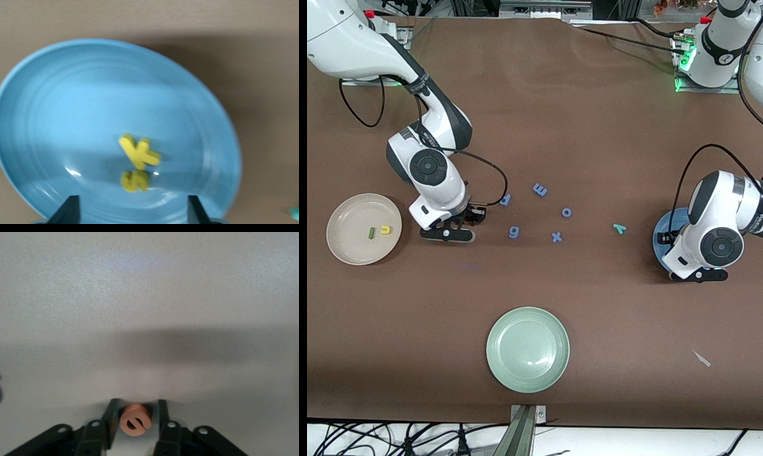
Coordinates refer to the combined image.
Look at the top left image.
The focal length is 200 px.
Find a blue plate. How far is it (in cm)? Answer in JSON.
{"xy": [42, 103], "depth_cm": 16.1}
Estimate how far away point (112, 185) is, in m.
0.193
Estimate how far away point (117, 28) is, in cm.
13.6
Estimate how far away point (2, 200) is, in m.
0.241
